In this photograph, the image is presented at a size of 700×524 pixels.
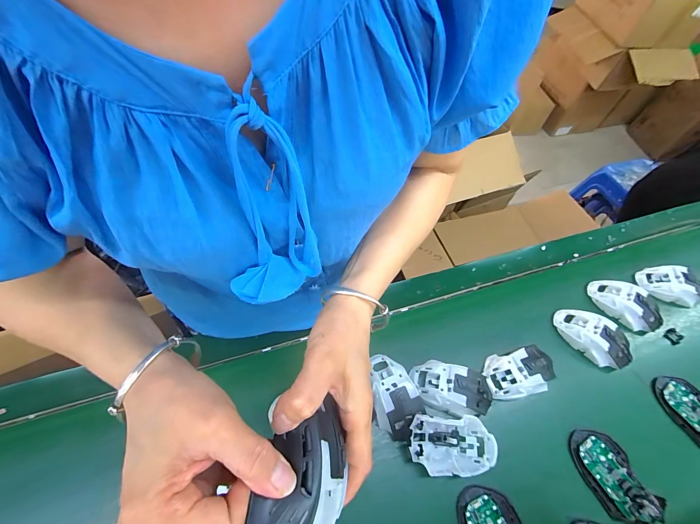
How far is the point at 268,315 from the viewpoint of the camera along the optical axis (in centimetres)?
37.3

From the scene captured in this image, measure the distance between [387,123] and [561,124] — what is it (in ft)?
7.519

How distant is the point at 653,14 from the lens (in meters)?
1.295

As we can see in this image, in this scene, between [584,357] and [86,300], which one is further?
[584,357]

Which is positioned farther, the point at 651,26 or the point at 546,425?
the point at 651,26

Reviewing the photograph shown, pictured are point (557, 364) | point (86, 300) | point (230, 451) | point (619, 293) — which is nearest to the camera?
point (230, 451)

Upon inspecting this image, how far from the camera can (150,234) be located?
17.5cm

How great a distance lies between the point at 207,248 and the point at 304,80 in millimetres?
113

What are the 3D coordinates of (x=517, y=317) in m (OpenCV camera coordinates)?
(0.291, 0.097, 0.532)

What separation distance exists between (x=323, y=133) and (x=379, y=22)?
59mm

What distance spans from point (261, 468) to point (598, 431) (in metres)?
0.496

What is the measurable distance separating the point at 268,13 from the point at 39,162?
0.120 meters

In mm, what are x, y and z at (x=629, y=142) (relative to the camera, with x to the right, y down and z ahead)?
(1761, -757, 1932)

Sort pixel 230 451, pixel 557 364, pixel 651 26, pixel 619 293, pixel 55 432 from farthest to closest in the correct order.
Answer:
1. pixel 651 26
2. pixel 619 293
3. pixel 557 364
4. pixel 55 432
5. pixel 230 451

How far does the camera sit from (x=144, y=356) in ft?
0.626

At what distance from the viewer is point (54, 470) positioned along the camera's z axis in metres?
0.374

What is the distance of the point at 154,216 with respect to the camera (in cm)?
16.7

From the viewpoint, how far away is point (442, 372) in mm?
441

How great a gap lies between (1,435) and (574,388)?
2.603ft

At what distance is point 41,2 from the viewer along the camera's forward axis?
109 mm

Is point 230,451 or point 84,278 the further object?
point 84,278

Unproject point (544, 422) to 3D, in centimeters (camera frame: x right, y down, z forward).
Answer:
(27.8, 23.0, 43.7)

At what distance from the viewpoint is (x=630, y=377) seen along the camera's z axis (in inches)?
18.85
